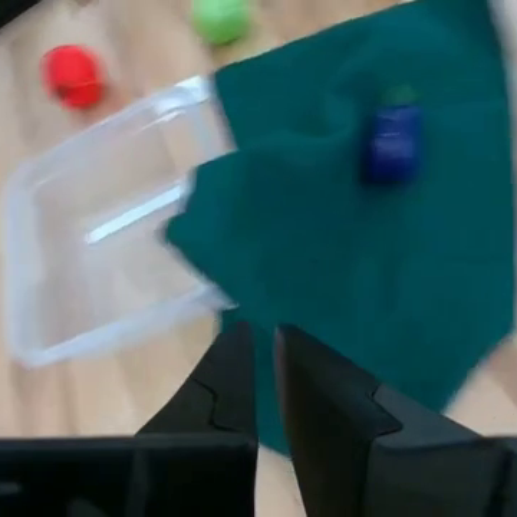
From which side should air be blown at the teal-green cloth at [375, 264] to move it away from the photo's middle, right or left? -> left
Taking max over x of the image's centre point and the purple eggplant, which would be picked, the object or the centre? -> the object
